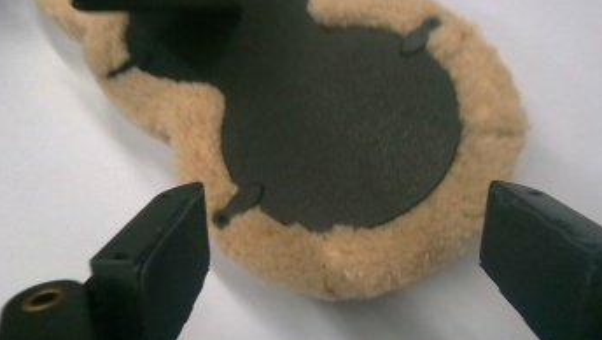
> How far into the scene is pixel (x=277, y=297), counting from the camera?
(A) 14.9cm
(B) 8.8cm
(A)
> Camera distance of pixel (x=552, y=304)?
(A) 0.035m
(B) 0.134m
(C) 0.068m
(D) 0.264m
(C)
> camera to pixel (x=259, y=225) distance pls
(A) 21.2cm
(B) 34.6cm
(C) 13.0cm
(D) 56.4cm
(C)
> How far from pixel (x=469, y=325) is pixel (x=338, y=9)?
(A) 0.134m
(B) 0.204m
(A)
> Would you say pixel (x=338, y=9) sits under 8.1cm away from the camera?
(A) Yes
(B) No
(B)
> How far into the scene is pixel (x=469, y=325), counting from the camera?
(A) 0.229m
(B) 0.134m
(B)
